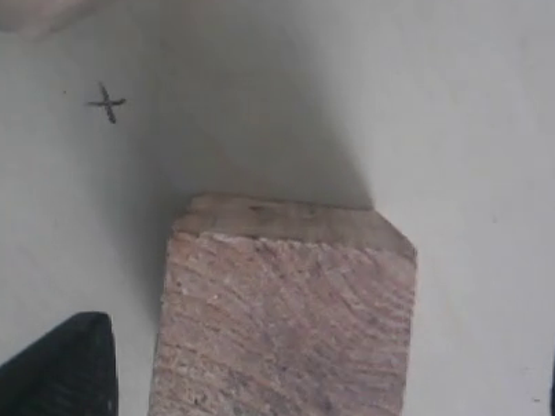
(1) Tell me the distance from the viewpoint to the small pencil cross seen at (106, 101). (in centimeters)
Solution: 17.6 centimeters.
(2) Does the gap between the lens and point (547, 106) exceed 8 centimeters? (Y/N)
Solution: Y.
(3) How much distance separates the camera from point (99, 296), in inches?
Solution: 7.2 inches.
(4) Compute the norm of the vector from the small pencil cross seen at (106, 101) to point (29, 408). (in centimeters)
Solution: 10.0 centimeters.
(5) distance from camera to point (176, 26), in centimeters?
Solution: 17.3 centimeters.
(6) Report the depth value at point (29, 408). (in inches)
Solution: 3.6 inches.
